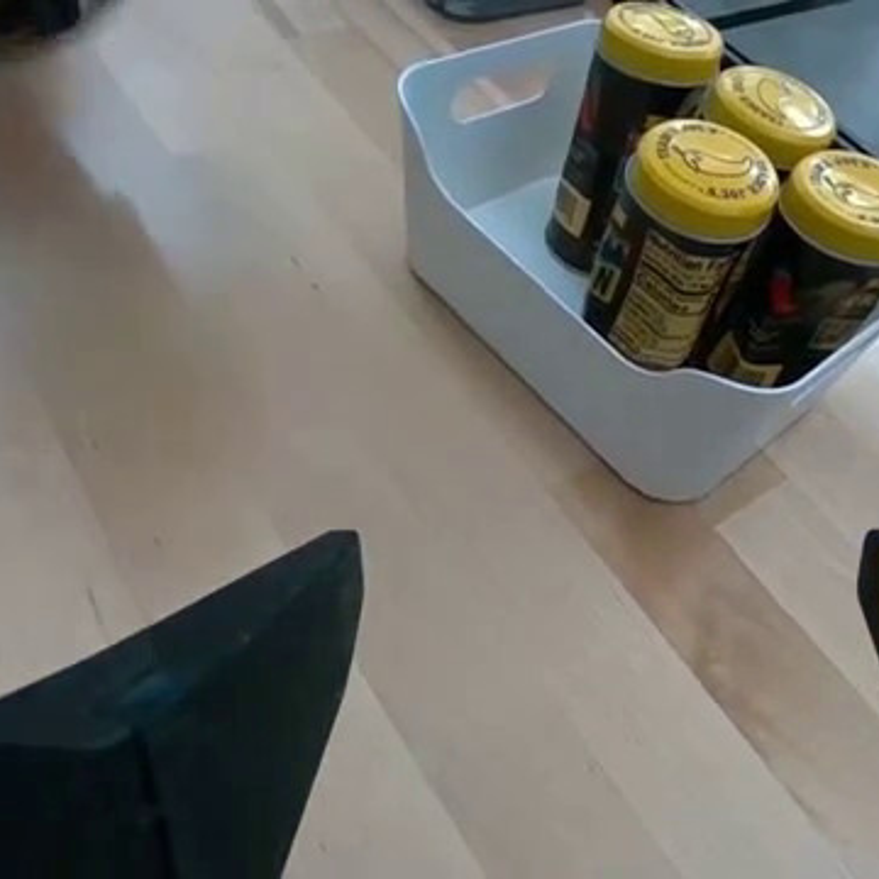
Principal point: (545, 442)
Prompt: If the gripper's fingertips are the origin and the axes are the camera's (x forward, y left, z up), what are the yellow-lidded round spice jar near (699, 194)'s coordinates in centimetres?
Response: (13.6, -3.8, 9.4)

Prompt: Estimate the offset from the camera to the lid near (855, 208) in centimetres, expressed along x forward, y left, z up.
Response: (25.8, -10.2, 7.5)

